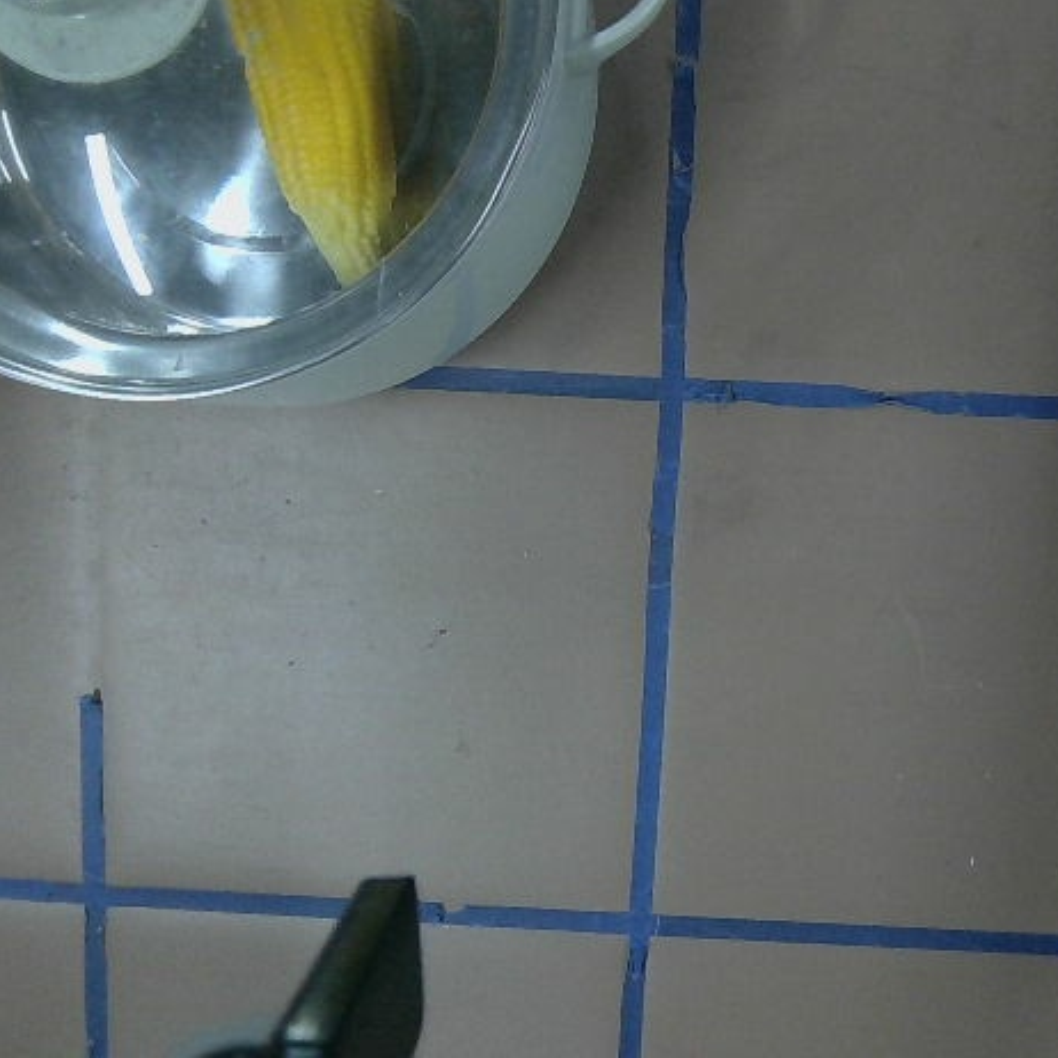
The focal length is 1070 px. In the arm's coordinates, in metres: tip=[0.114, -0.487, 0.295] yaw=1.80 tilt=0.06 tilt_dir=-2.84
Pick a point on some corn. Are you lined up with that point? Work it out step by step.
Corn: at (314, 28)
Where the gripper would land: (690, 603)
Gap right in the picture ≈ -0.119 m
Gap up in the picture ≈ 0.206 m
Picture right, in the arm's axes = (cos(yaw), sin(yaw)) = (cos(1.80), sin(1.80)) = (-0.227, 0.974)
Picture up, in the arm's axes = (-sin(yaw), cos(yaw)) = (-0.974, -0.227)
Move = gap right · picture right + gap up · picture up = -0.119 · (-0.227, 0.974) + 0.206 · (-0.974, -0.227) = (-0.174, -0.163) m
New position = tip + move = (0.114, -0.487) + (-0.174, -0.163) = (-0.060, -0.650) m
Distance to move = √((-0.174)² + (-0.163)²) = 0.238 m
Lined up (within 0.02 m)? 0.238 ≥ 0.02, so no
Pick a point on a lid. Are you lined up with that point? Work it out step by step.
Lid: at (115, 246)
Where the gripper would land: (690, 603)
Gap right in the picture ≈ -0.210 m
Gap up in the picture ≈ 0.146 m
Picture right, in the arm's axes = (cos(yaw), sin(yaw)) = (cos(1.80), sin(1.80)) = (-0.227, 0.974)
Picture up, in the arm's axes = (-sin(yaw), cos(yaw)) = (-0.974, -0.227)
Move = gap right · picture right + gap up · picture up = -0.210 · (-0.227, 0.974) + 0.146 · (-0.974, -0.227) = (-0.095, -0.238) m
New position = tip + move = (0.114, -0.487) + (-0.095, -0.238) = (0.019, -0.725) m
Distance to move = √((-0.095)² + (-0.238)²) = 0.256 m
Lined up (within 0.02 m)? 0.256 ≥ 0.02, so no
